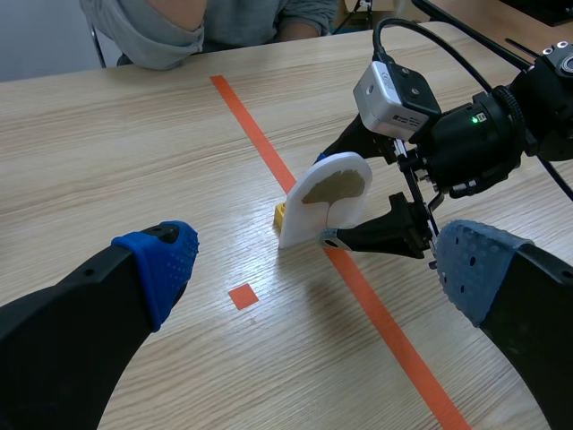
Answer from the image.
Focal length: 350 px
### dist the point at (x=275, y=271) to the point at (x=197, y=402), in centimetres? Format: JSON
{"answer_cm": 12.4}

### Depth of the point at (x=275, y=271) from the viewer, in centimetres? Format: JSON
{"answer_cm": 32.7}

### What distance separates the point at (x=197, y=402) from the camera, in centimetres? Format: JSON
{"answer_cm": 25.5}

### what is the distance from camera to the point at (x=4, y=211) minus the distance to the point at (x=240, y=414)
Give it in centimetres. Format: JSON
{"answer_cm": 7.5}

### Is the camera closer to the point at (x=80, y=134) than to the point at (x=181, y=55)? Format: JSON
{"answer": true}

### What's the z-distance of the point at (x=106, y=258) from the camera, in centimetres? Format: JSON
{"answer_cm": 8.7}

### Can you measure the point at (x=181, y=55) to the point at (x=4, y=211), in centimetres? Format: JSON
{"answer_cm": 28.9}

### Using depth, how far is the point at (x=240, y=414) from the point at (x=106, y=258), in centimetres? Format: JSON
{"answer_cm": 21.2}

